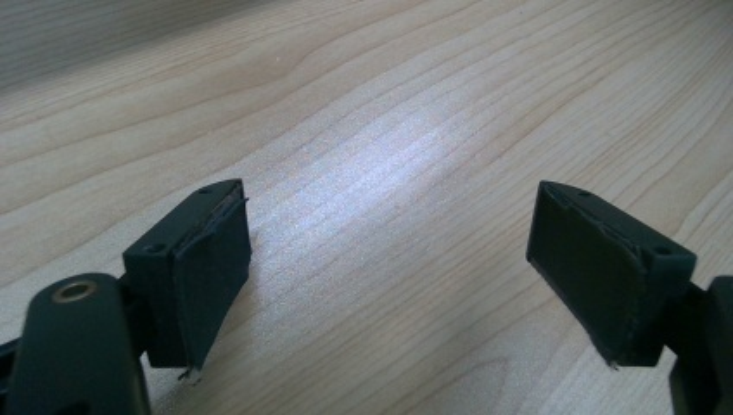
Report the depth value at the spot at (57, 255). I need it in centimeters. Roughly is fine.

10 cm

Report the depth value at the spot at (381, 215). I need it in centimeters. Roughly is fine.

12 cm

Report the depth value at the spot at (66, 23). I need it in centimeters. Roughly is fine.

13 cm

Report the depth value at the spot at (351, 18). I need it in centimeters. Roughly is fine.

15 cm

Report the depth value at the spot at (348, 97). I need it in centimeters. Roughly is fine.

14 cm

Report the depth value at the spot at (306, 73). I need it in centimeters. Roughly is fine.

14 cm

